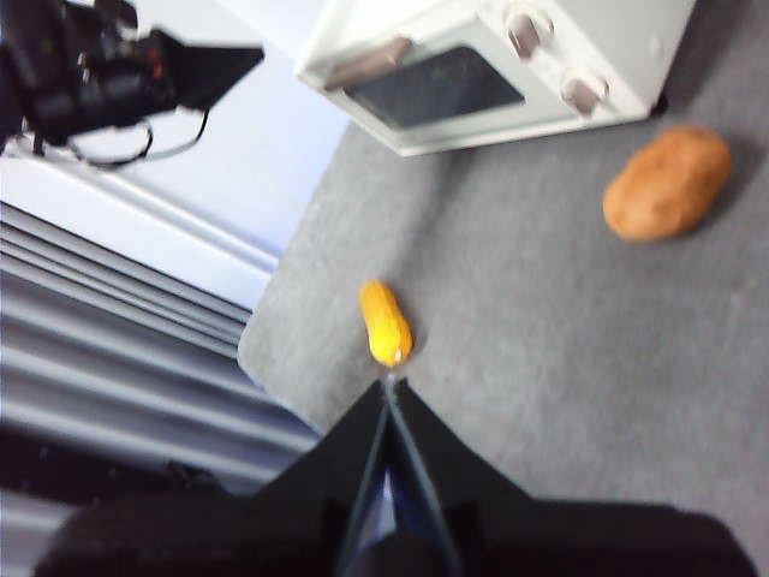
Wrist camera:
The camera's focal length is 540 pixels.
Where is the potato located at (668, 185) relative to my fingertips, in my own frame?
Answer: Right 187 millimetres, up 3 millimetres, forward 253 millimetres.
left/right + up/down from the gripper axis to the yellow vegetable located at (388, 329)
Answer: Left 4 millimetres, down 175 millimetres.
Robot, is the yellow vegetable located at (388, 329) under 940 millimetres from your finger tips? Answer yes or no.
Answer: Yes.
